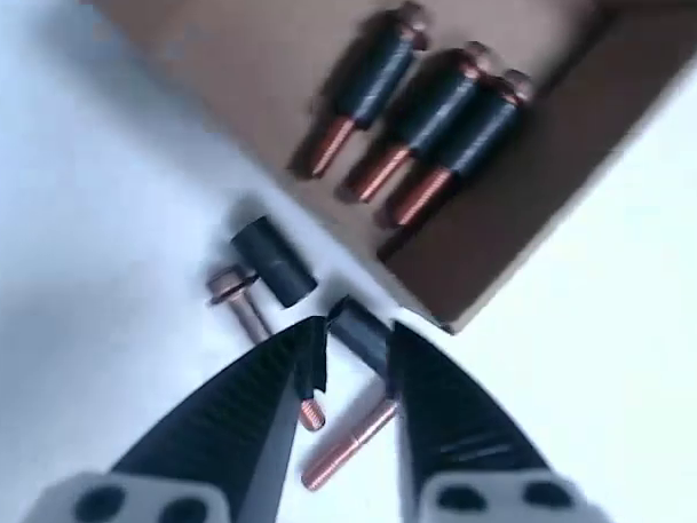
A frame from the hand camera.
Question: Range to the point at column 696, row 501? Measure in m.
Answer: 0.239 m

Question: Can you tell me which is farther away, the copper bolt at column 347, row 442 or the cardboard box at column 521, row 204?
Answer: The copper bolt

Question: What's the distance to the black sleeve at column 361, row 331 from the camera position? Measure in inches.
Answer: 7.8 in

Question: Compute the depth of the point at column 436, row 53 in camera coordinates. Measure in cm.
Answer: 20.6 cm

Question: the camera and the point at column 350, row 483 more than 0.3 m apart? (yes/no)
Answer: No

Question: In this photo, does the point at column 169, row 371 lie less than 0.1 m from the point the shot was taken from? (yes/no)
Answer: No

